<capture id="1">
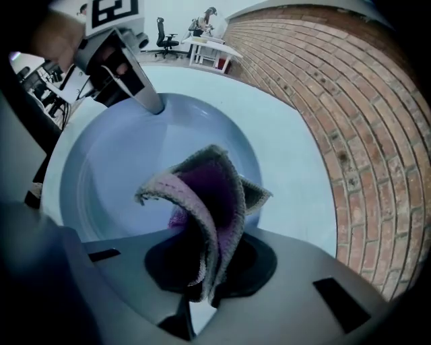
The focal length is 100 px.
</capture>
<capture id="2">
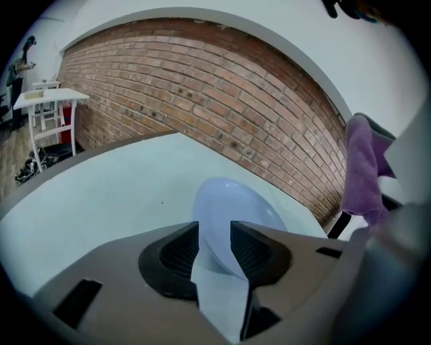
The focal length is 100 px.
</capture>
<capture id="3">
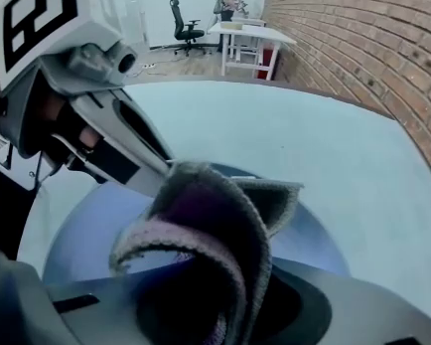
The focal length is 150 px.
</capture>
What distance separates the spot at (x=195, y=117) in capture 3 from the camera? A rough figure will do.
22 cm
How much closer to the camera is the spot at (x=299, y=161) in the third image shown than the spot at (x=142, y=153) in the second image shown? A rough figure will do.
6 cm
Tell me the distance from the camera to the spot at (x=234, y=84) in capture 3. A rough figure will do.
28 cm
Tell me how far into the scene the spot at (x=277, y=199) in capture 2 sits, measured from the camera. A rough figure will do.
46 cm
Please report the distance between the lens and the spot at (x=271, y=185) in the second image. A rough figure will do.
60 cm
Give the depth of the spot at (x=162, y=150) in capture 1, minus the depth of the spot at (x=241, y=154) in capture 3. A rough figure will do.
-5 cm
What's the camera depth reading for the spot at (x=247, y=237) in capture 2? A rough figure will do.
8 cm
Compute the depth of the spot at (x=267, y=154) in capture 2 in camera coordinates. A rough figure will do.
54 cm
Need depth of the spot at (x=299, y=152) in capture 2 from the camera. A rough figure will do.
51 cm
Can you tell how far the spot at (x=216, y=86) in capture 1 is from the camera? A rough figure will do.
23 cm
